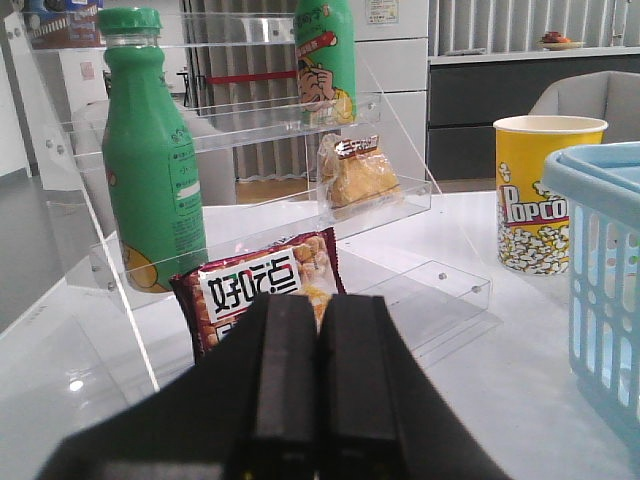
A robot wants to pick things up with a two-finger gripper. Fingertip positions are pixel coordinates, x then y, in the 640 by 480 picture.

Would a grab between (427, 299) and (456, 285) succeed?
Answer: No

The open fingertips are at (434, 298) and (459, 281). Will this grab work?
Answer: No

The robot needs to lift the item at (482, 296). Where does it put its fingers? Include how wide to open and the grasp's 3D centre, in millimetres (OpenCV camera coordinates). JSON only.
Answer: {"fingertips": [[465, 306], [494, 292]], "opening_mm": 49, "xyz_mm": [173, 89, 535]}

